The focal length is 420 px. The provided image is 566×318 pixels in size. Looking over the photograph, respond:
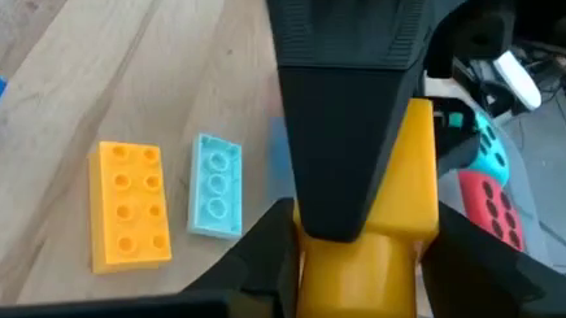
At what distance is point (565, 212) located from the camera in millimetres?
3267

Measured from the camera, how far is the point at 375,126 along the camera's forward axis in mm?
77

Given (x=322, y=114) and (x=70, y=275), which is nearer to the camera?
(x=322, y=114)

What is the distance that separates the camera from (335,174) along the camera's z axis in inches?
3.12

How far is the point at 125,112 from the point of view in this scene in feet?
0.849

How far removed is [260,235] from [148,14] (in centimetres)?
26.5

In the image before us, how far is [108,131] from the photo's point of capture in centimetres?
24.7

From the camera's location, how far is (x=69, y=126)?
0.769 ft

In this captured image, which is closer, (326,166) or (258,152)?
(326,166)

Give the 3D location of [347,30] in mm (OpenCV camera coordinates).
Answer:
(13, -26, 82)

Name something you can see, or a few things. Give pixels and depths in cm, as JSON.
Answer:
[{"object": "orange brick", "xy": [127, 204], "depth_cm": 21.4}, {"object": "teal brick", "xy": [217, 183], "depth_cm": 26.4}]

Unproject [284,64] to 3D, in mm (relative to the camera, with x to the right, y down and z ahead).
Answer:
(1, -19, 85)

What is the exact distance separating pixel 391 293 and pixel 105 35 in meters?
0.254

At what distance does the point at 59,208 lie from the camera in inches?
8.43

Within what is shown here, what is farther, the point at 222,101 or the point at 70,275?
the point at 222,101

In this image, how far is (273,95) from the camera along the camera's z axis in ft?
1.150

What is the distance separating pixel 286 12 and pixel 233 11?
297mm

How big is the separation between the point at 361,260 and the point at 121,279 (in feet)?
0.551
